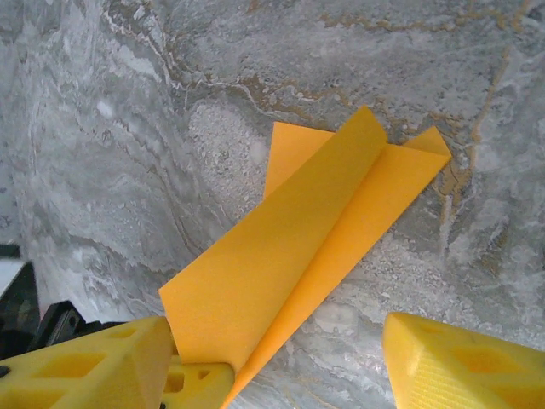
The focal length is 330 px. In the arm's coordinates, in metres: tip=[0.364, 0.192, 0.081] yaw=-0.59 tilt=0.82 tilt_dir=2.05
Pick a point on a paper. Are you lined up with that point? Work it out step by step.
Paper: at (244, 296)
Spot straight below the gripper: (380, 278)
Error right in the image ≈ -0.042 m
Error up in the image ≈ -0.006 m
Image right, in the arm's axes = (cos(yaw), sin(yaw)) = (cos(-0.59), sin(-0.59)) = (0.831, -0.556)
Image up, in the arm's axes = (-sin(yaw), cos(yaw)) = (0.556, 0.831)
Move = error right * image right + error up * image up = -0.042 * (0.831, -0.556) + (-0.006) * (0.556, 0.831) = (-0.038, 0.018) m
Target = tip + move = (0.364, 0.192) + (-0.038, 0.018) = (0.326, 0.210) m
Distance to move = sqrt((-0.038)^2 + 0.018^2) = 0.042 m
Lined up (within 0.02 m)? 0.042 >= 0.02, so no
